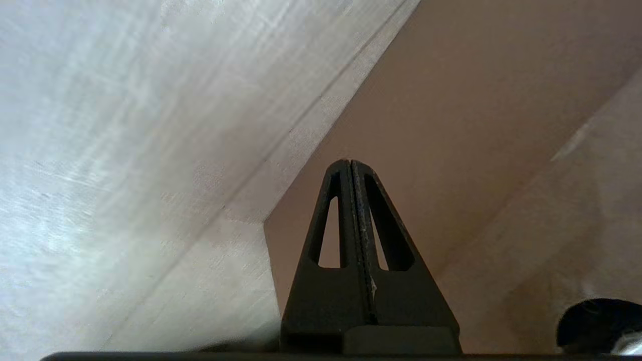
Looking through the camera, the point at column 249, row 101 is about 18.0 centimeters away.
The distance from the camera to the point at column 101, row 253 is 24.0 centimeters.
In this photo, of the point at column 55, row 32 and the point at column 421, row 52, the more distant one is the point at column 421, row 52.
